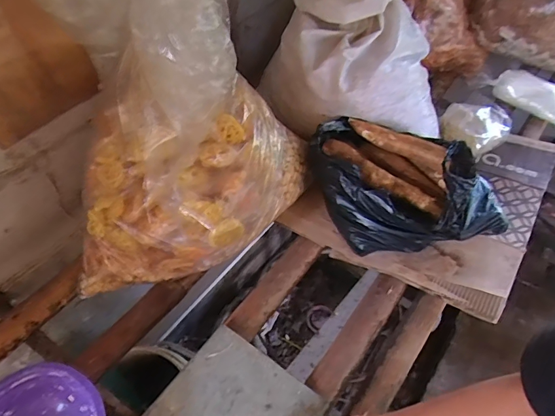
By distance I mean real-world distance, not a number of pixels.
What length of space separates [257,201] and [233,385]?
10.80 inches

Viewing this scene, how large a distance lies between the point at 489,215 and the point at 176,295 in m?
0.56

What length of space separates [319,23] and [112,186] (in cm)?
50.4

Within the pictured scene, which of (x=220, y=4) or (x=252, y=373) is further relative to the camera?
(x=252, y=373)

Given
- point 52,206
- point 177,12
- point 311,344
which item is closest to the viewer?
point 177,12

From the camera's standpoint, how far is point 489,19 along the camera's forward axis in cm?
102.6

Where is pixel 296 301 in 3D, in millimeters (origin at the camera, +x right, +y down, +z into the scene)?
(77, 386, 1695)

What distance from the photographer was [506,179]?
0.83 metres

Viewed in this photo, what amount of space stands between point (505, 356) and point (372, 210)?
1.24m

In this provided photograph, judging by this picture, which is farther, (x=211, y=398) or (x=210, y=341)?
(x=210, y=341)

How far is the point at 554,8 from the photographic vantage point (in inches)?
36.06

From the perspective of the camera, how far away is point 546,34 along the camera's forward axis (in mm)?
960

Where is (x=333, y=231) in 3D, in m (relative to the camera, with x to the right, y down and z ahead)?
(0.107, 0.044, 0.786)

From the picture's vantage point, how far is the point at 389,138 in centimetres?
77.2

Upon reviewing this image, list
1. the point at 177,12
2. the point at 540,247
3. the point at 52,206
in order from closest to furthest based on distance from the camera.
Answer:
the point at 177,12
the point at 52,206
the point at 540,247

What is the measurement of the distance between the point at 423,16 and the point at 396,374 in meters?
0.85

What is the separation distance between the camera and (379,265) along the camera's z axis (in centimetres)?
73.5

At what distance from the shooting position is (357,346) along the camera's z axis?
2.124 ft

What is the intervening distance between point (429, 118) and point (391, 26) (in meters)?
0.20

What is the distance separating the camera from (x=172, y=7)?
1.538 ft

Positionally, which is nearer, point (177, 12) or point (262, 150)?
point (177, 12)

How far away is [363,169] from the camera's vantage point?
724 millimetres

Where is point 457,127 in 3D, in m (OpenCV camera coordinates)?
(0.374, -0.168, 0.855)
